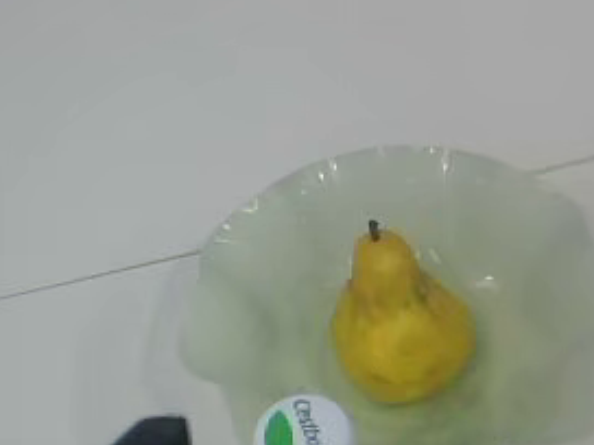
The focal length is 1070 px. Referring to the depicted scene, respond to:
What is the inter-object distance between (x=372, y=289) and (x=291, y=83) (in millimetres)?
262

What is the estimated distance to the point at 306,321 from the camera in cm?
58.7

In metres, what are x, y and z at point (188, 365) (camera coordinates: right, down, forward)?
(-0.051, 0.068, 0.519)

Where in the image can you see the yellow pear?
(400, 326)

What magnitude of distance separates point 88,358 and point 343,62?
0.278m

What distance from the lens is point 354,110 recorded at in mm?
712

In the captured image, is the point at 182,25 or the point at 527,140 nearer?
the point at 527,140

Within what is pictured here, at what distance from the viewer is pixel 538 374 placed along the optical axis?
1.784 ft

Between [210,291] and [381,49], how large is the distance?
27.2cm

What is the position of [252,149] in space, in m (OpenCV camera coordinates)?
(-0.029, -0.047, 0.698)

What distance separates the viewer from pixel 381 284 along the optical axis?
51.0 cm

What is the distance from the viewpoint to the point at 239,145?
0.703 meters

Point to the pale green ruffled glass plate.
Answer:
(551, 313)

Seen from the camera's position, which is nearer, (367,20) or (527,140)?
(527,140)

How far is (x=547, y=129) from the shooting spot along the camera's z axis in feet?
2.224

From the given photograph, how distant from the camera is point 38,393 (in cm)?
58.9

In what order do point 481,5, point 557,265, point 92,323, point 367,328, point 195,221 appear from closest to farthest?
point 367,328, point 557,265, point 92,323, point 195,221, point 481,5

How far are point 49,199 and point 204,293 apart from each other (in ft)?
0.591

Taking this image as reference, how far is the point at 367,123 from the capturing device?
2.306ft
